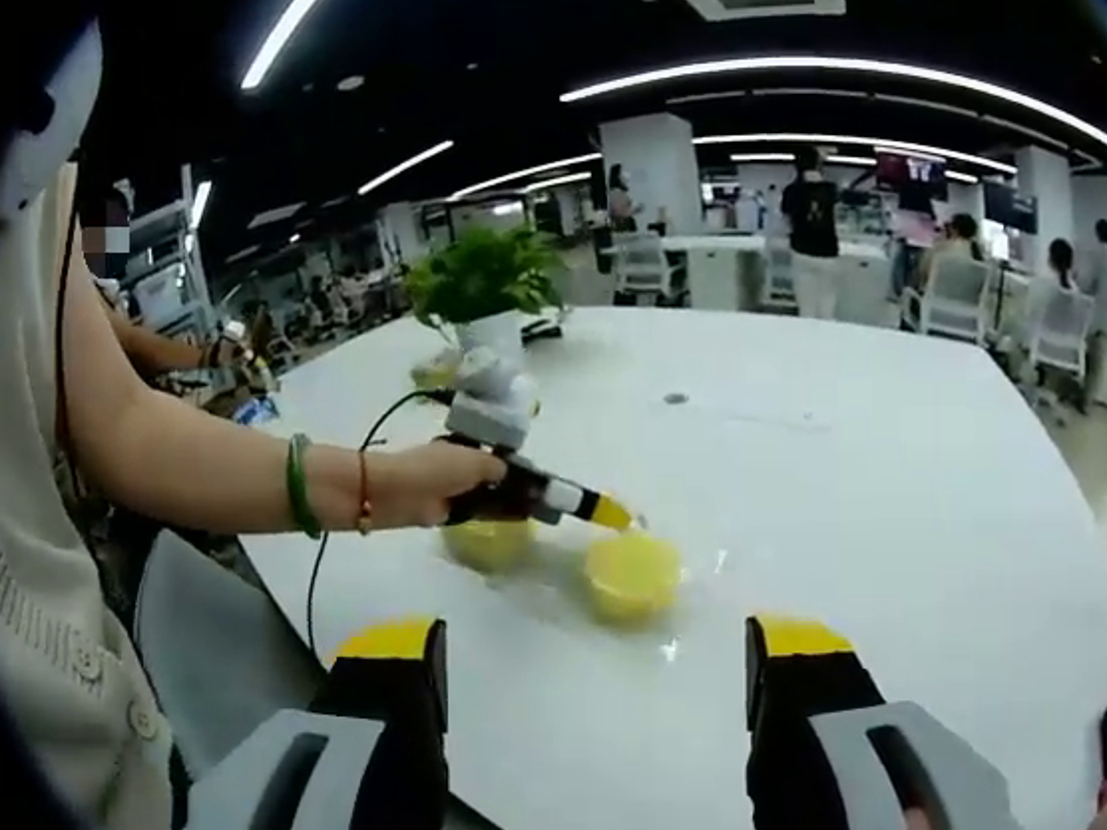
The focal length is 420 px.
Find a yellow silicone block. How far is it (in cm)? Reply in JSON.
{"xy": [634, 566], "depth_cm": 33.2}
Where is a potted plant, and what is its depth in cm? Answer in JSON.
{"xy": [474, 287], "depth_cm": 76.3}
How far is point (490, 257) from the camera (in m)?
0.777
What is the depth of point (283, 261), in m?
4.037
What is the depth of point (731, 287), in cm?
293.5
